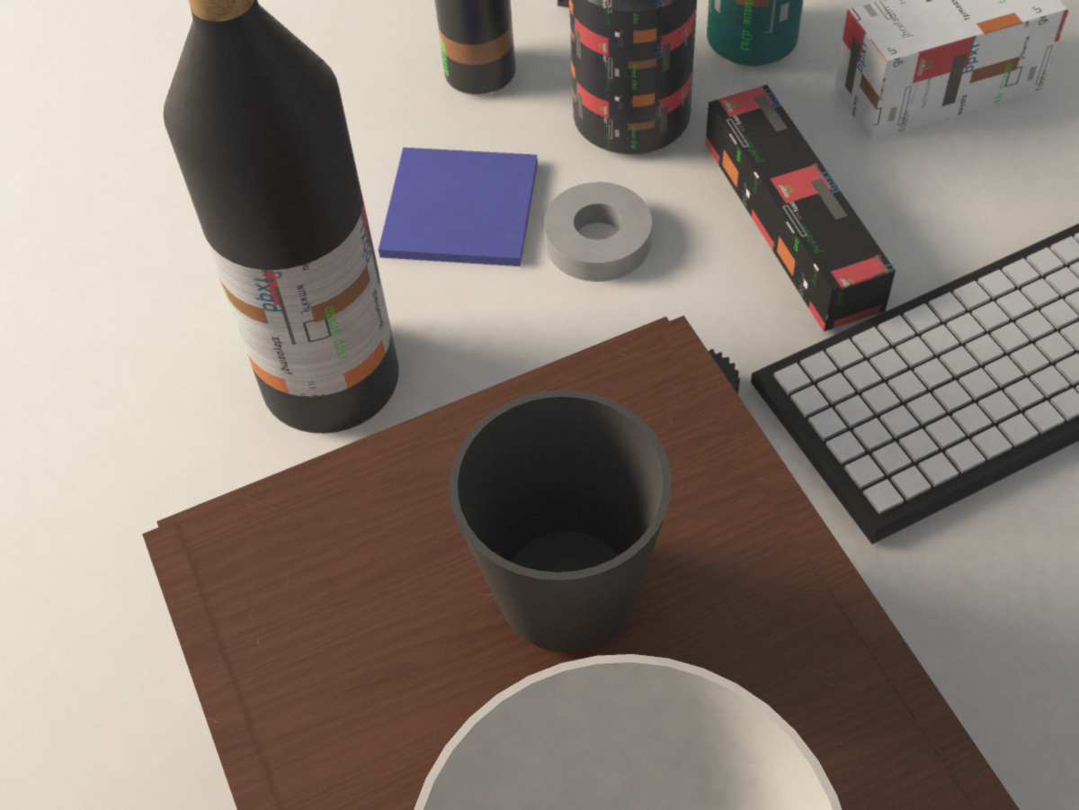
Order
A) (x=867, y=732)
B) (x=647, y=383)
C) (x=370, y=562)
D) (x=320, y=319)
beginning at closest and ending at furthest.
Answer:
(x=867, y=732) < (x=370, y=562) < (x=647, y=383) < (x=320, y=319)

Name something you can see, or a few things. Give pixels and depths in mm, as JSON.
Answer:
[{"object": "cup", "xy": [562, 512], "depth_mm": 569}, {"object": "tile", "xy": [459, 207], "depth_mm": 955}]

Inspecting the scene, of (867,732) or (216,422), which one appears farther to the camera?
(216,422)

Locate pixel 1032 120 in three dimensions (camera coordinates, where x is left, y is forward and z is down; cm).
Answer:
(-34.8, 98.9, -20.1)

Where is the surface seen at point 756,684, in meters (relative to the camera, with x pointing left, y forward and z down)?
(-0.084, 0.541, 0.108)

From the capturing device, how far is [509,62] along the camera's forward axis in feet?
3.330

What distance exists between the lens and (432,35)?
1069 mm

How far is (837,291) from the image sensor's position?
86.0 centimetres

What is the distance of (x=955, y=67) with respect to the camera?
95.3 centimetres

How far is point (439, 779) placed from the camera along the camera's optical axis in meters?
0.467

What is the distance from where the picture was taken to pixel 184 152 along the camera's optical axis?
68.2 cm

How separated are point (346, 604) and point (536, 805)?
0.118 metres

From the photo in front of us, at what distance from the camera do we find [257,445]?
0.861 metres

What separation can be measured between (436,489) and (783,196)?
403 mm

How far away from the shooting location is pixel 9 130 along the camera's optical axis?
40.58 inches

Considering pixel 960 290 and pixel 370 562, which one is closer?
pixel 370 562

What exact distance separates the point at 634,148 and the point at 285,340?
31.4 cm

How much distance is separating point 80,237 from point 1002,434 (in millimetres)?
619
